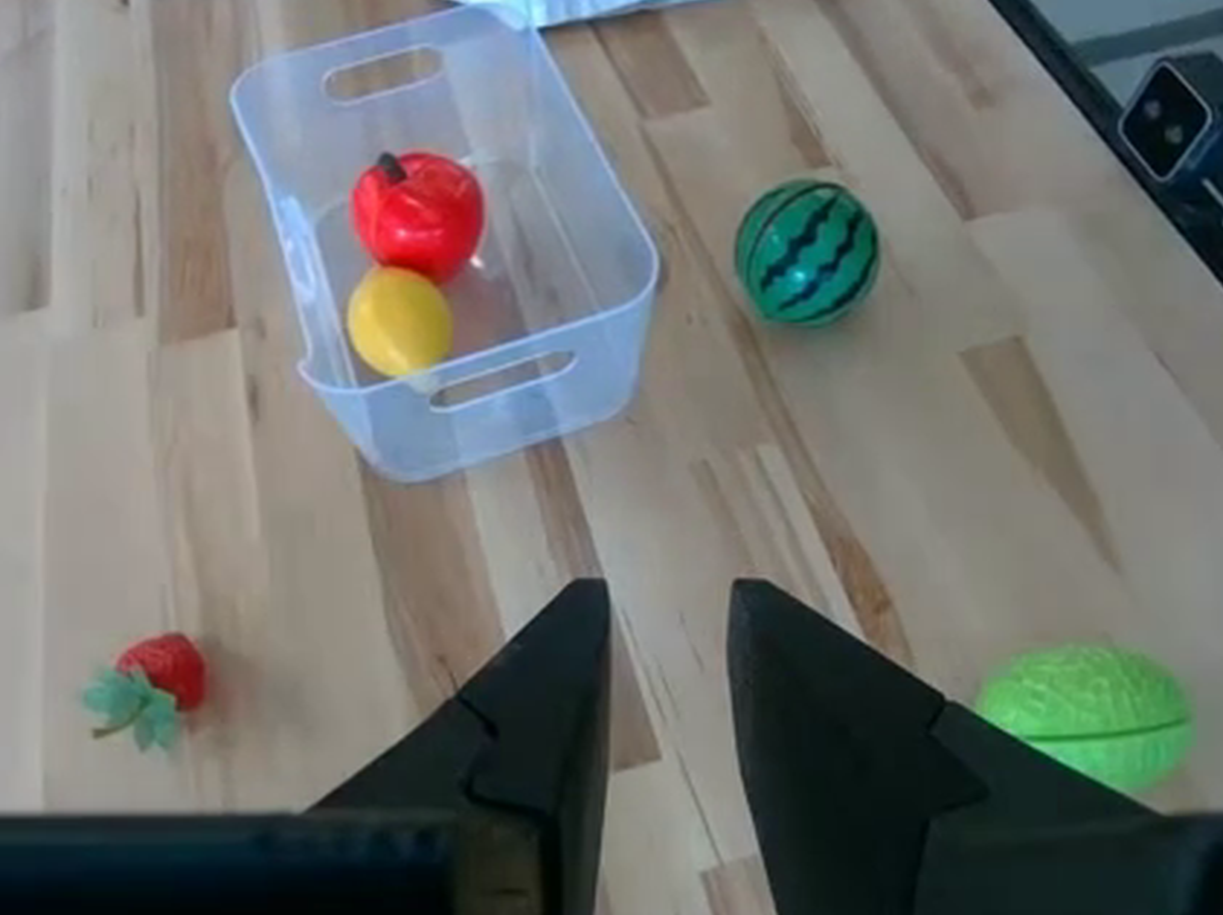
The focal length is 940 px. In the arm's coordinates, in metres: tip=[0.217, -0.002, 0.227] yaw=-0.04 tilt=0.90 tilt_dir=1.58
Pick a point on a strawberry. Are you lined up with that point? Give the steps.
Strawberry: pixel (149, 689)
Going straight down, the gripper lands at: (677, 901)
Gap right in the picture ≈ -0.184 m
Gap up in the picture ≈ 0.065 m
Picture right, in the arm's axes = (cos(yaw), sin(yaw)) = (cos(-0.04), sin(-0.04)) = (0.999, -0.040)
Picture up, in the arm's axes = (-sin(yaw), cos(yaw)) = (0.040, 0.999)
Move = gap right × picture right + gap up × picture up = -0.184 × (0.999, -0.040) + 0.065 × (0.040, 0.999) = (-0.181, 0.072) m
New position = tip + move = (0.217, -0.002) + (-0.181, 0.072) = (0.036, 0.070) m
Length of the move = √((-0.181)² + 0.072²) = 0.195 m
Lined up (within 0.02 m)? 0.195 ≥ 0.02, so no
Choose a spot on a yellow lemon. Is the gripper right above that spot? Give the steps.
Yellow lemon: pixel (396, 306)
Going straight down, the gripper lands at: (677, 901)
Gap right in the picture ≈ -0.108 m
Gap up in the picture ≈ 0.219 m
Picture right, in the arm's axes = (cos(yaw), sin(yaw)) = (cos(-0.04), sin(-0.04)) = (0.999, -0.040)
Picture up, in the arm's axes = (-sin(yaw), cos(yaw)) = (0.040, 0.999)
Move = gap right × picture right + gap up × picture up = -0.108 × (0.999, -0.040) + 0.219 × (0.040, 0.999) = (-0.099, 0.223) m
New position = tip + move = (0.217, -0.002) + (-0.099, 0.223) = (0.118, 0.221) m
Length of the move = √((-0.099)² + 0.223²) = 0.244 m
Lined up (within 0.02 m)? 0.244 ≥ 0.02, so no
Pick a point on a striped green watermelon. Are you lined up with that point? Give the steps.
Striped green watermelon: pixel (809, 228)
Going straight down, the gripper lands at: (677, 901)
Gap right in the picture ≈ 0.064 m
Gap up in the picture ≈ 0.252 m
Picture right, in the arm's axes = (cos(yaw), sin(yaw)) = (cos(-0.04), sin(-0.04)) = (0.999, -0.040)
Picture up, in the arm's axes = (-sin(yaw), cos(yaw)) = (0.040, 0.999)
Move = gap right × picture right + gap up × picture up = 0.064 × (0.999, -0.040) + 0.252 × (0.040, 0.999) = (0.074, 0.249) m
New position = tip + move = (0.217, -0.002) + (0.074, 0.249) = (0.291, 0.247) m
Length of the move = √(0.074² + 0.249²) = 0.260 m
Lined up (within 0.02 m)? 0.260 ≥ 0.02, so no
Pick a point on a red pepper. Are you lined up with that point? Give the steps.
Red pepper: pixel (413, 193)
Going straight down, the gripper lands at: (677, 901)
Gap right in the picture ≈ -0.104 m
Gap up in the picture ≈ 0.272 m
Picture right, in the arm's axes = (cos(yaw), sin(yaw)) = (cos(-0.04), sin(-0.04)) = (0.999, -0.040)
Picture up, in the arm's axes = (-sin(yaw), cos(yaw)) = (0.040, 0.999)
Move = gap right × picture right + gap up × picture up = -0.104 × (0.999, -0.040) + 0.272 × (0.040, 0.999) = (-0.093, 0.276) m
New position = tip + move = (0.217, -0.002) + (-0.093, 0.276) = (0.124, 0.274) m
Length of the move = √((-0.093)² + 0.276²) = 0.291 m
Lined up (within 0.02 m)? 0.291 ≥ 0.02, so no
